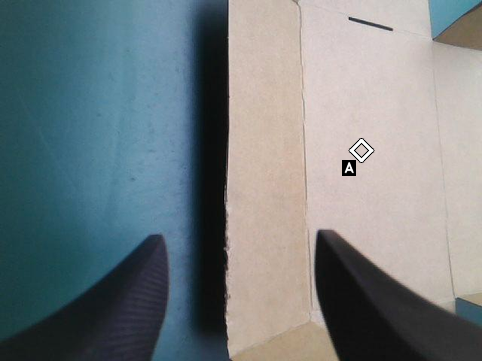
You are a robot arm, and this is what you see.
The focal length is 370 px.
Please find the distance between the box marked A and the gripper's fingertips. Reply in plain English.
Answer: About 27.0 centimetres.
